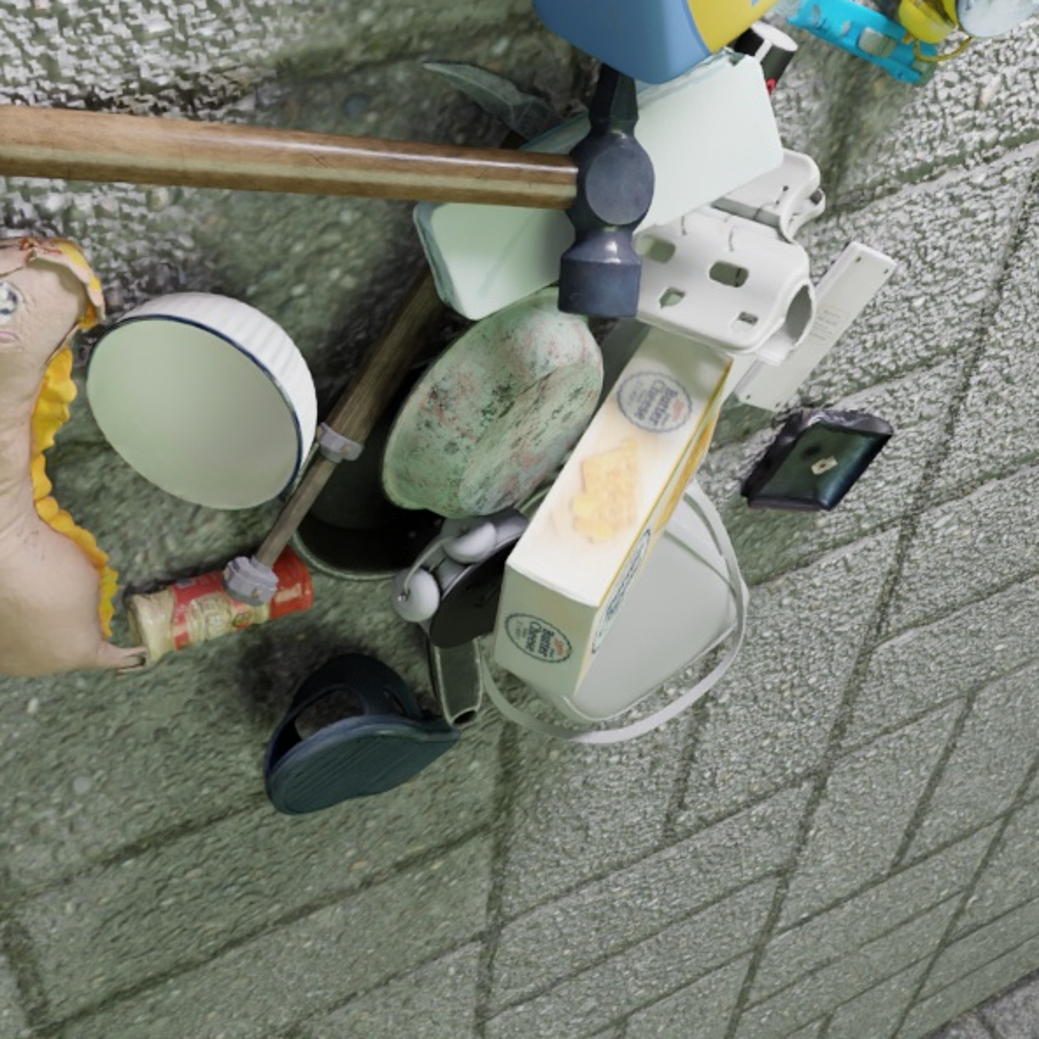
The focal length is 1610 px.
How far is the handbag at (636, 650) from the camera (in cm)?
113.6
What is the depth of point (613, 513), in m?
0.916
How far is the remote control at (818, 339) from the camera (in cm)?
111.4
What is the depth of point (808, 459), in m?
1.208
